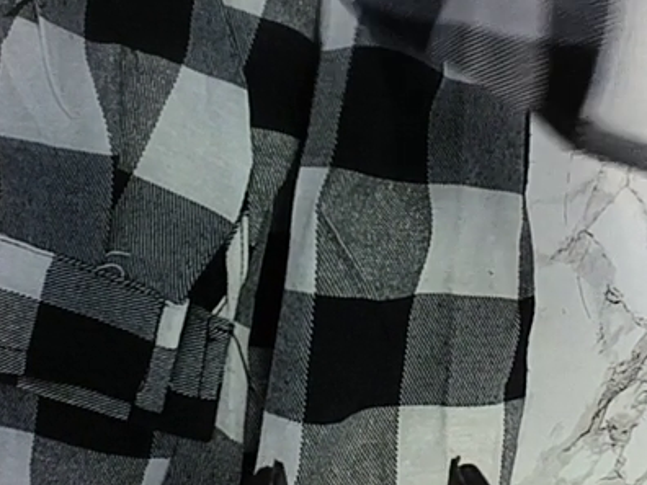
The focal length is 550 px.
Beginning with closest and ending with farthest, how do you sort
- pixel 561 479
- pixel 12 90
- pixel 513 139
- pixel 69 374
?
pixel 12 90 < pixel 69 374 < pixel 513 139 < pixel 561 479

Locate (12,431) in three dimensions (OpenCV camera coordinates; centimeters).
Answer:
(-10.1, 6.2, 15.3)

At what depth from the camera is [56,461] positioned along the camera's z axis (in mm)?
157

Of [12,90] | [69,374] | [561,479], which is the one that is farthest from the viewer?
[561,479]

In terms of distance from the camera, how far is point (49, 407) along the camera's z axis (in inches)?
6.24

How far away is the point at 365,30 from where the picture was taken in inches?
7.06

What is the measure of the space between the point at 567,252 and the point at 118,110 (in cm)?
19.8

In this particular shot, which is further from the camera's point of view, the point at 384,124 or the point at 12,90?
the point at 384,124

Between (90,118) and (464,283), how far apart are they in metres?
0.131

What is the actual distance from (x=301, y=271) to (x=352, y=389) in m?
0.040

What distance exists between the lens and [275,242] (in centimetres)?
17.9

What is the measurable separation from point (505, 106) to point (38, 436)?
19.7 cm

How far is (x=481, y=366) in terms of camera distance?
0.181m

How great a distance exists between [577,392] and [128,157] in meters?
0.221

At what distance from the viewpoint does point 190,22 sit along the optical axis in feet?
0.539

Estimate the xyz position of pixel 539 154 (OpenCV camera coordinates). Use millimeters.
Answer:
(97, -39, 233)

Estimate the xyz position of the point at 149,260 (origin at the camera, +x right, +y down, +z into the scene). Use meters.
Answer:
(-0.051, 0.006, 0.158)

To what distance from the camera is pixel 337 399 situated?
16.7cm

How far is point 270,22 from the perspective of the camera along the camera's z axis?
6.79 inches

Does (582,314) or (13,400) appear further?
(582,314)

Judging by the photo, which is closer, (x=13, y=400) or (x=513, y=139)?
(x=13, y=400)

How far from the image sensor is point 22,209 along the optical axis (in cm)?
15.0

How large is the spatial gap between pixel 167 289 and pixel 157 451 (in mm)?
57
